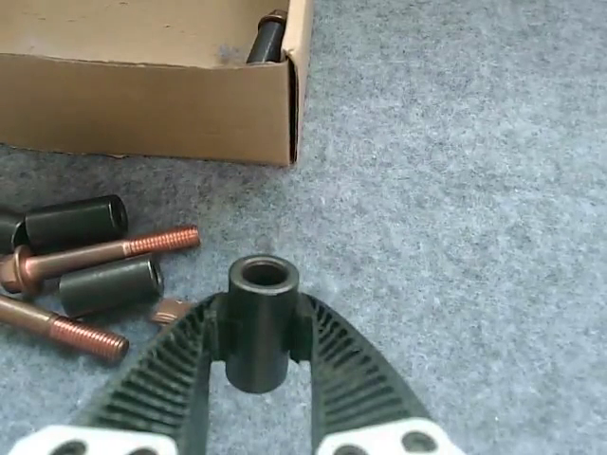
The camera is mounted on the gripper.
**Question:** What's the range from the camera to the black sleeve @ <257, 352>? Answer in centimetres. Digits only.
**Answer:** 11.6

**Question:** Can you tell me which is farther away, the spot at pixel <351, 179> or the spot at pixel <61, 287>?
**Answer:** spot at pixel <351, 179>

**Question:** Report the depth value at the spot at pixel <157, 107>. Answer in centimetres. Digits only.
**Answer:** 16.1

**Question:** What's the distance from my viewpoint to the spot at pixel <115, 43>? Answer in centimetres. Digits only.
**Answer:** 23.6

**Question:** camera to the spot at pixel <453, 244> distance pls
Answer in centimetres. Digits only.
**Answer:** 19.0

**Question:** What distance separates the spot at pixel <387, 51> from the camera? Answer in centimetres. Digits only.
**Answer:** 23.7

